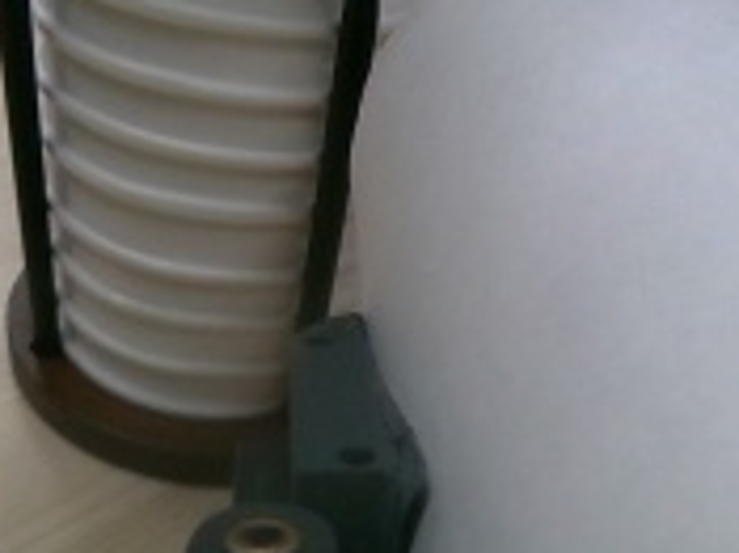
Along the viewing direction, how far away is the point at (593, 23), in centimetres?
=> Around 9.9 cm.
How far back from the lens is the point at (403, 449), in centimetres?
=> Around 8.6 cm.
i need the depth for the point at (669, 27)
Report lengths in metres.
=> Around 0.093 m.
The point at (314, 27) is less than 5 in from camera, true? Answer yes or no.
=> No.
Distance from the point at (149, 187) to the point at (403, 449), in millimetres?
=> Around 108 mm.
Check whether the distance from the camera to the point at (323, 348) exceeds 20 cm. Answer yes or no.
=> No.
